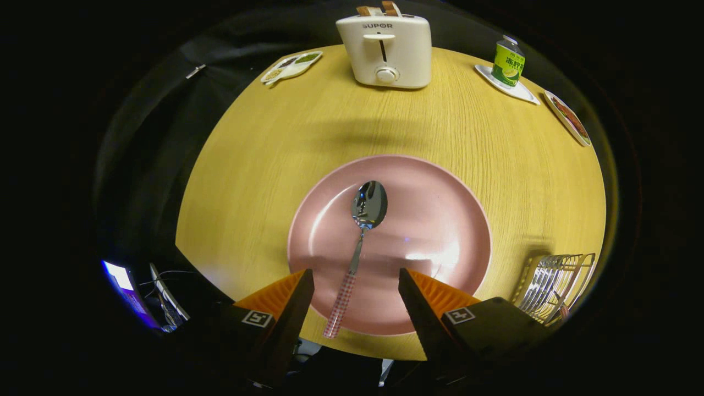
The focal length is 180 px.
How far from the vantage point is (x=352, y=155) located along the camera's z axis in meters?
0.215

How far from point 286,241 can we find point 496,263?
255mm

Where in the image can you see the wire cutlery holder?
(555,283)

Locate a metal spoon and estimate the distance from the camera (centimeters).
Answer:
[367, 206], 18.2 centimeters

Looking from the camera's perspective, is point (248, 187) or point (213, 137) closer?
point (248, 187)

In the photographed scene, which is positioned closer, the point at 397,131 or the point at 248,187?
the point at 397,131

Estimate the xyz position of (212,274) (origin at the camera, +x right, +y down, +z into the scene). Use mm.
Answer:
(-257, 141, 219)

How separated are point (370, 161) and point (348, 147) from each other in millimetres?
57

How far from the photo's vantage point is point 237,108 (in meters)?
0.319

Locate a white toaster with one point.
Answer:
[388,52]

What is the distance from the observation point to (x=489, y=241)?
13.7 centimetres

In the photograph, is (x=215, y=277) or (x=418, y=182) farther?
(x=215, y=277)

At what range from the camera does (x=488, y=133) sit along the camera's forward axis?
7.26 inches

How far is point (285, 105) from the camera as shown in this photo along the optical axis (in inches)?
10.69

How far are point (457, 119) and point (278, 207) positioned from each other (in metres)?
0.284

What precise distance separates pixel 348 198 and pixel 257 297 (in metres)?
0.143

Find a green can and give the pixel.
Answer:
(507,61)

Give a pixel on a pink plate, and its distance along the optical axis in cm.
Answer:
[440, 220], 17.3 cm

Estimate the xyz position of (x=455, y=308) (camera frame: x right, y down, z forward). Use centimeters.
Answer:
(5.6, 6.7, 7.5)

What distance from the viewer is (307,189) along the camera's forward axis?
21.6cm

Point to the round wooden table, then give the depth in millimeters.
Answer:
(258, 165), 243 millimeters

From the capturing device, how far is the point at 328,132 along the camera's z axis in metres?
0.232

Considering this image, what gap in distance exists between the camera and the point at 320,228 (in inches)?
7.65
